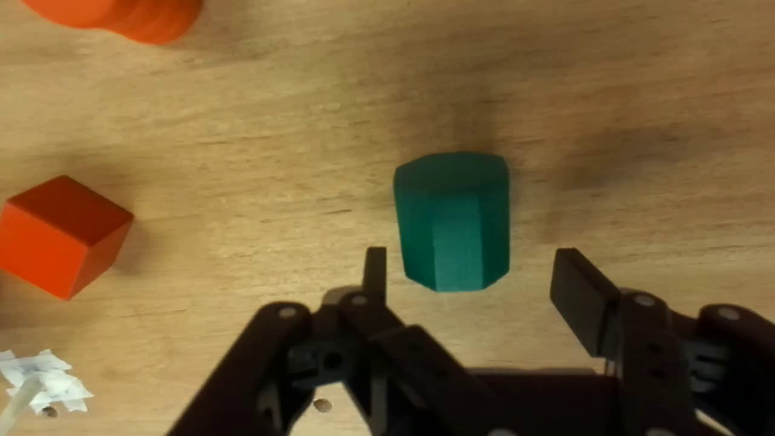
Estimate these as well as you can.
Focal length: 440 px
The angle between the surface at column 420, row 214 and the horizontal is 39°.
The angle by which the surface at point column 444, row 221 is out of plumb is 86°.
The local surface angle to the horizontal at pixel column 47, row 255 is 2°.
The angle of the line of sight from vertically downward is 26°.
